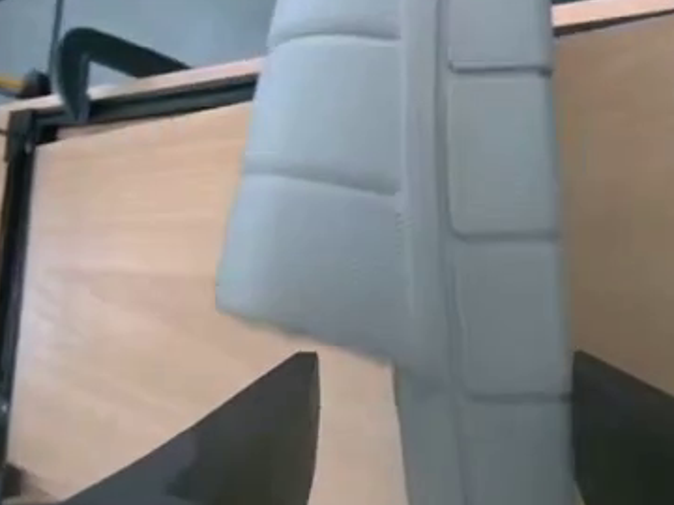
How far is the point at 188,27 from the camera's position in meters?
2.076

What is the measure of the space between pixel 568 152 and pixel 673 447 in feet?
0.351

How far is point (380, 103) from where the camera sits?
0.105 meters

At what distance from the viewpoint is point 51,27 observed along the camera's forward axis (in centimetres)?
270.7

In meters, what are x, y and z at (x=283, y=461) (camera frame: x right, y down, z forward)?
(-0.007, 0.027, 0.080)

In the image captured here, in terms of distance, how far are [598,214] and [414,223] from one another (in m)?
0.075

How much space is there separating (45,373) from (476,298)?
32.0 centimetres

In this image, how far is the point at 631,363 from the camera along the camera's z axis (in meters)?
0.142

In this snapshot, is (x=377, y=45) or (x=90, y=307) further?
(x=90, y=307)

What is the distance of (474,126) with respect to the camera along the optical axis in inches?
4.01

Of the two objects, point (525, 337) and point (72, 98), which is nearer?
point (525, 337)

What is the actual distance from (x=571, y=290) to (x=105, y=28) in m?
2.631

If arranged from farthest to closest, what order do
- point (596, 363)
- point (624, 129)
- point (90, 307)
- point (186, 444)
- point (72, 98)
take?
point (72, 98) → point (90, 307) → point (624, 129) → point (596, 363) → point (186, 444)

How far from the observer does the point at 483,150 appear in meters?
0.101

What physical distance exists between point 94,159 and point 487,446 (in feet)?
0.968

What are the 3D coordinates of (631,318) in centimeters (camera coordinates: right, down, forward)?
(7.3, 1.6, 14.3)

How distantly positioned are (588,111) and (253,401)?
122mm

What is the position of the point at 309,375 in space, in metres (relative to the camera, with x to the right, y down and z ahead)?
(-0.004, 0.020, 0.097)

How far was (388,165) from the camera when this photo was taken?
0.338ft

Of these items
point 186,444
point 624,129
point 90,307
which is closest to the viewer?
point 186,444

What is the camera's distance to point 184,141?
283 millimetres

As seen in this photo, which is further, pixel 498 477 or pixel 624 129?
pixel 624 129

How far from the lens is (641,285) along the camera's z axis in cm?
14.3
